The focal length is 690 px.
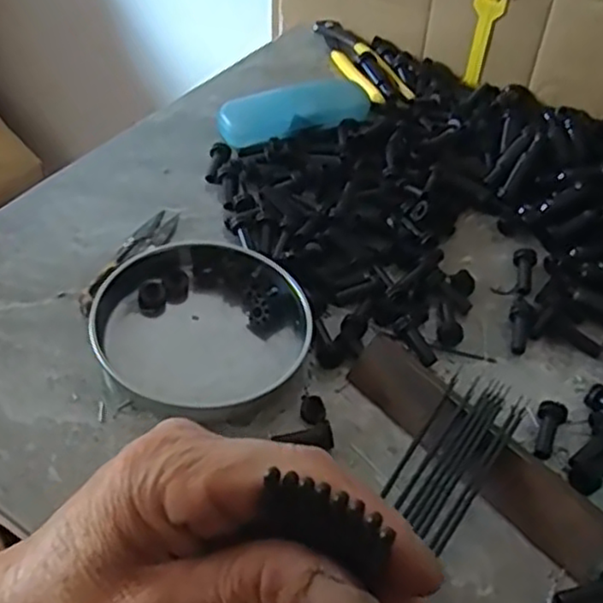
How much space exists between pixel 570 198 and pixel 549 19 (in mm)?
209

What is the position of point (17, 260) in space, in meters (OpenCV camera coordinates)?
(-0.210, -0.030, 0.505)

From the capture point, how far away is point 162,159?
1.976ft

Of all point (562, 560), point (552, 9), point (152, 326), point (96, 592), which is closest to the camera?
point (96, 592)

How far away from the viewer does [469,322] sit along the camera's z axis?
51.4 cm

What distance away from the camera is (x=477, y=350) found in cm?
49.4

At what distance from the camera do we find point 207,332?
1.598ft

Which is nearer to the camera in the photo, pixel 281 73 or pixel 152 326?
pixel 152 326

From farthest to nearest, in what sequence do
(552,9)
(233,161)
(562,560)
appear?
1. (552,9)
2. (233,161)
3. (562,560)

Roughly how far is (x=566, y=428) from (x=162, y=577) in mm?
351

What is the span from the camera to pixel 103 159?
59.0 cm

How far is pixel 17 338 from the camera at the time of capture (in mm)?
459

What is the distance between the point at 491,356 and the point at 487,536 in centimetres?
14.0

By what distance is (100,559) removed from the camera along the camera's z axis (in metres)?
0.178

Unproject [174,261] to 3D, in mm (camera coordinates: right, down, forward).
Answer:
(-93, -29, 501)

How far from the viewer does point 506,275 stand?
1.820 ft

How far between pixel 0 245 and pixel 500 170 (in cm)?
42.2

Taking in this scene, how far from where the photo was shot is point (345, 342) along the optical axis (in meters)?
0.472

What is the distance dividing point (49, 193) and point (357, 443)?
0.315 meters

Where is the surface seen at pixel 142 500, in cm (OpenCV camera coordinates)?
(-4.1, 5.2, 17.7)

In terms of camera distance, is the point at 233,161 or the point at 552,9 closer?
the point at 233,161

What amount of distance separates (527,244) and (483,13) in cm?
27.9
